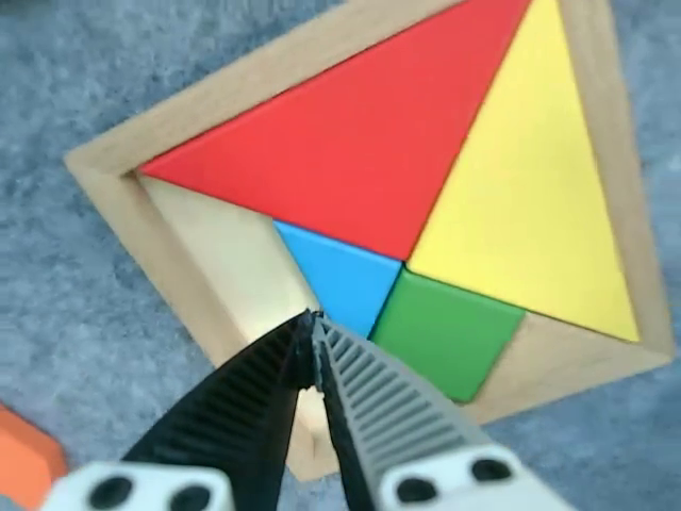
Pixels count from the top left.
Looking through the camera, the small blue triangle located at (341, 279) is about 12.4 centimeters away.
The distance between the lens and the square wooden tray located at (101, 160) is 11.3 centimeters.
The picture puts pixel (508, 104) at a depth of 10.3 centimeters.
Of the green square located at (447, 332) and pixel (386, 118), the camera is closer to pixel (386, 118).
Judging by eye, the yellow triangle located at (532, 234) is 11.6 centimeters from the camera.
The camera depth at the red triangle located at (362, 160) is 11.0 centimeters.
